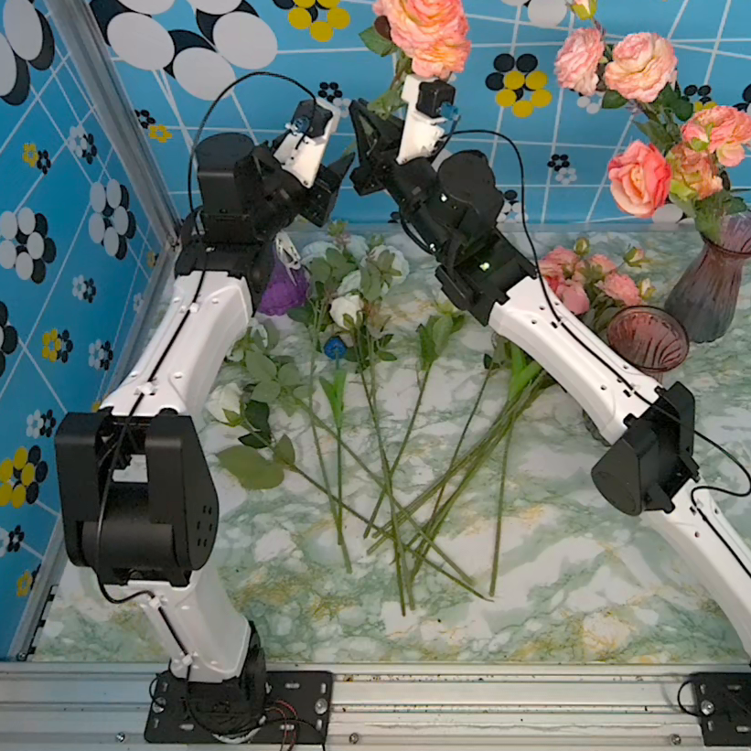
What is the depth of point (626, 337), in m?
0.85
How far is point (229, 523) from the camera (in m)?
0.89
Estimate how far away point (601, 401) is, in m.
0.64
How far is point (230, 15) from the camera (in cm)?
95.8
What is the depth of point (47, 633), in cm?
81.3
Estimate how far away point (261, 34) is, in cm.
98.7
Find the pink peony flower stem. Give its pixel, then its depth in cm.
(632, 69), 74.9 cm
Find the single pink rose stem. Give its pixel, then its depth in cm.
(640, 177), 68.3 cm
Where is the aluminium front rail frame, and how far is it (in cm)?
(61, 737), 74.8 cm
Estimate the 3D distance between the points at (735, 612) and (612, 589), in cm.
19.6
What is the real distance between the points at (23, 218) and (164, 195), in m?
0.35
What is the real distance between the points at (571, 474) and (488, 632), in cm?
23.6
